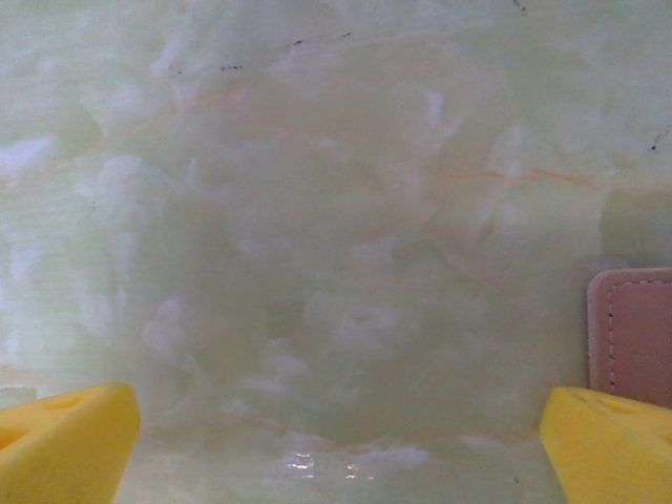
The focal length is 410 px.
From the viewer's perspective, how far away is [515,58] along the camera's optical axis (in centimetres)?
9.2

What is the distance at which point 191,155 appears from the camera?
10.2 centimetres

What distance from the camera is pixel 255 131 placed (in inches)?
3.92

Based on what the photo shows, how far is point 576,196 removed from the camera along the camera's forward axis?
9.1 centimetres

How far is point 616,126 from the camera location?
0.089 m

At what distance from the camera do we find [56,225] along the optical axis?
107 mm

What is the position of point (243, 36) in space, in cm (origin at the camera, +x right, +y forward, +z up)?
(-2.3, 9.9, 5.2)

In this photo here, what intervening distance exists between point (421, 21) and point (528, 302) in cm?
6.9

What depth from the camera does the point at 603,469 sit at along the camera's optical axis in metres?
0.075

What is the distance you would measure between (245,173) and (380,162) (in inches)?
1.29

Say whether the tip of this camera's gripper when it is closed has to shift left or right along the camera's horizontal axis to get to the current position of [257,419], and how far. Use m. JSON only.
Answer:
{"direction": "left", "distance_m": 0.020}

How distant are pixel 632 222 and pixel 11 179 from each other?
0.153 meters

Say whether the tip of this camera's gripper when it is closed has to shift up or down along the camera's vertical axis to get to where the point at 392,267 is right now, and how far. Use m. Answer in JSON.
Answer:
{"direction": "up", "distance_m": 0.026}

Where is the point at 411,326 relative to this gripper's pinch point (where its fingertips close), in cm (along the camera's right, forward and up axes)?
(1.6, 0.1, 1.2)

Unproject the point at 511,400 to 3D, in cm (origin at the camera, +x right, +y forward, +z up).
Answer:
(4.0, 9.4, -3.4)

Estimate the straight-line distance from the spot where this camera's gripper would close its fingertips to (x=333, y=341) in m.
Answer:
0.009

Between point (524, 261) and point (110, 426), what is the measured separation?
0.314 feet

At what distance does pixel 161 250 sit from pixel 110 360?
3.2 centimetres

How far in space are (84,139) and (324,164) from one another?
6.3cm

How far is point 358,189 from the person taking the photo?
0.318ft

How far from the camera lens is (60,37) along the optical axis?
0.345 feet

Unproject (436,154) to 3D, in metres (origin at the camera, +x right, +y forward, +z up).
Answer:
(0.023, 0.094, 0.022)
